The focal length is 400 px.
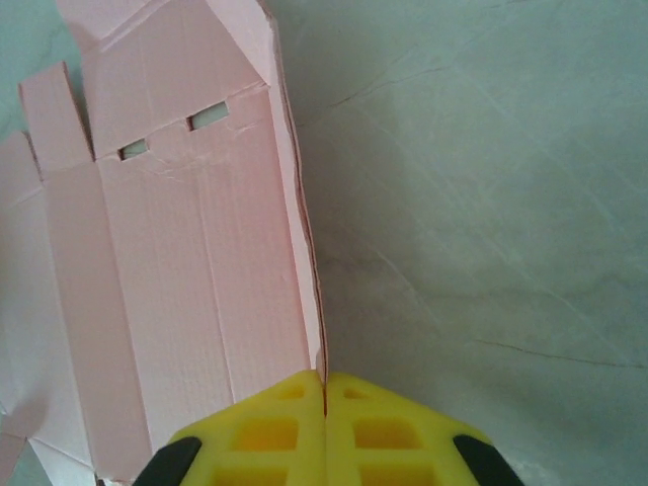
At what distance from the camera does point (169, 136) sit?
0.480ft

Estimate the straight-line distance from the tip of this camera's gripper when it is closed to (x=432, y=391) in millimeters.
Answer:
30

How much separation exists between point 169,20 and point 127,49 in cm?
2.7

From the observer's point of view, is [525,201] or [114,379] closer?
[525,201]

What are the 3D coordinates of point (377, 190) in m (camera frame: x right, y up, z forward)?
(0.015, 0.014, 0.105)

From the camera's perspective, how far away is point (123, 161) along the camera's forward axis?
164 mm

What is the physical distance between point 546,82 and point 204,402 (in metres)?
0.15

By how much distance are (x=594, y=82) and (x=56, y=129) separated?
0.679 ft

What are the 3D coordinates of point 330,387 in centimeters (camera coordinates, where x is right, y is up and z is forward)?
(0.2, -2.9, 8.1)

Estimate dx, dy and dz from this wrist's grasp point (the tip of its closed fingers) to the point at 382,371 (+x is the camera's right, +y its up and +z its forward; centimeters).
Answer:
(1.6, 0.0, 1.8)

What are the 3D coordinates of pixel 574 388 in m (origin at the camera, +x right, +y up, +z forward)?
(0.056, -0.031, 0.086)

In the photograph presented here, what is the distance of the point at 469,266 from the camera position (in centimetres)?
9.5

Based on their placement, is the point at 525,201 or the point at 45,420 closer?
the point at 525,201

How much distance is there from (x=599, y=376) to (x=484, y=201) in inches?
1.72

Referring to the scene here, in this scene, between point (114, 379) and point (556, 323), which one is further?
point (114, 379)

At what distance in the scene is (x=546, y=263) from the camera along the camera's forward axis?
86mm

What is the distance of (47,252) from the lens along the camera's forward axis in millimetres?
210

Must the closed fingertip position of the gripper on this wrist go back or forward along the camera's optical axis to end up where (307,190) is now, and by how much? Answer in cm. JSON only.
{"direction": "forward", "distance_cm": 2.5}

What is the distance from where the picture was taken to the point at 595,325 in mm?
82

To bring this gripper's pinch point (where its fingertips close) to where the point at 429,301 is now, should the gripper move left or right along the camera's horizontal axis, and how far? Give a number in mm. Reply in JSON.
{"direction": "right", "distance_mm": 27}

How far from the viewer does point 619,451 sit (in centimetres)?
8.3

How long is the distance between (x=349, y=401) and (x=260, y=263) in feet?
0.21

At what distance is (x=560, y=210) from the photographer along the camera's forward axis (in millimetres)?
83

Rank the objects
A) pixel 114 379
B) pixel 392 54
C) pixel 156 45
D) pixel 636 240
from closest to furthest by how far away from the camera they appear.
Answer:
pixel 636 240 → pixel 392 54 → pixel 156 45 → pixel 114 379

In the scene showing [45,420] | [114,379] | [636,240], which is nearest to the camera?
[636,240]

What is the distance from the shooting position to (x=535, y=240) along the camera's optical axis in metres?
0.09

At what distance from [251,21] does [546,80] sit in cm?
8.5
